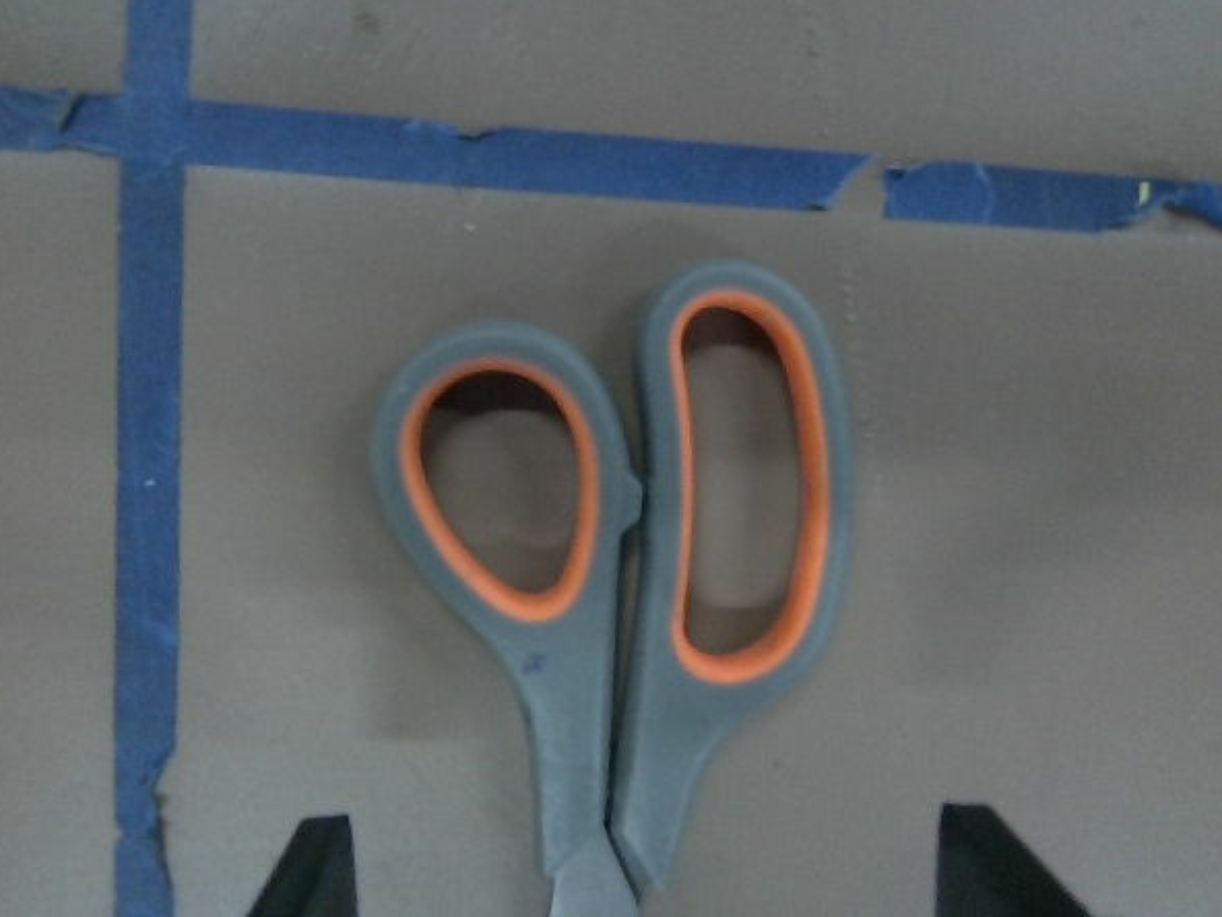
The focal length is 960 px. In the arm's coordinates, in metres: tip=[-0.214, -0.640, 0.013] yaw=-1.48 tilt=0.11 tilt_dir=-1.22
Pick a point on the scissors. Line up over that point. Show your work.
Scissors: pixel (607, 823)
Going straight down, the gripper lands at: (635, 825)
Offset right in the image ≈ -0.004 m
Offset up in the image ≈ -0.001 m
Image right, in the arm's axes = (cos(yaw), sin(yaw)) = (cos(-1.48), sin(-1.48)) = (0.091, -0.996)
Image up, in the arm's axes = (-sin(yaw), cos(yaw)) = (0.996, 0.091)
Move = offset right × image right + offset up × image up = -0.004 × (0.091, -0.996) + (-0.001) × (0.996, 0.091) = (-0.001, 0.004) m
Target = tip + move = (-0.214, -0.640) + (-0.001, 0.004) = (-0.215, -0.636) m
Length of the move = √((-0.001)² + 0.004²) = 0.004 m
Already lined up (within 0.02 m)? 0.004 < 0.02, so yes
